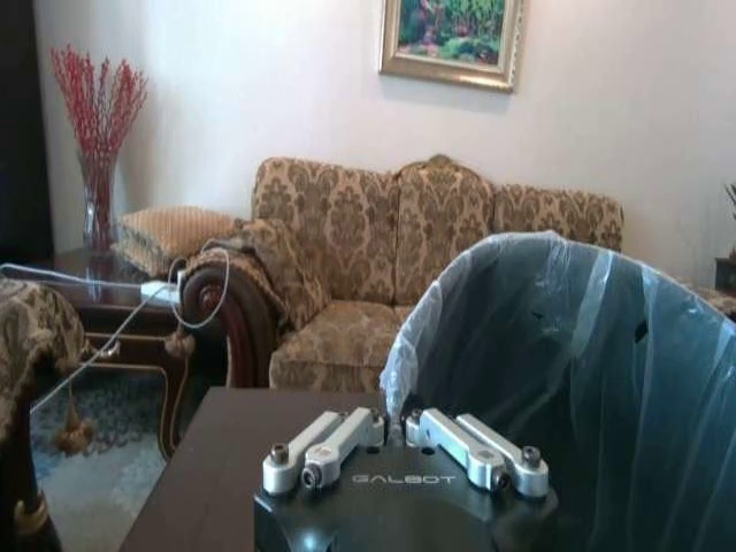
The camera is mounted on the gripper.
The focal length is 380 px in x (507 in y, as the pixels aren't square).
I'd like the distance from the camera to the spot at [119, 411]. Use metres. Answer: ~1.732 metres
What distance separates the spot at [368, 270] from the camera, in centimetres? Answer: ~194.0 centimetres
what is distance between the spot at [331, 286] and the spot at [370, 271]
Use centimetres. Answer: ~21.0 centimetres
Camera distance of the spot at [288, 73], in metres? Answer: ~2.108 metres
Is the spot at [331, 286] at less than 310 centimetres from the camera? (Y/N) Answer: Y
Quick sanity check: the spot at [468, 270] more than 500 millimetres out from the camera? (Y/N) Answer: N
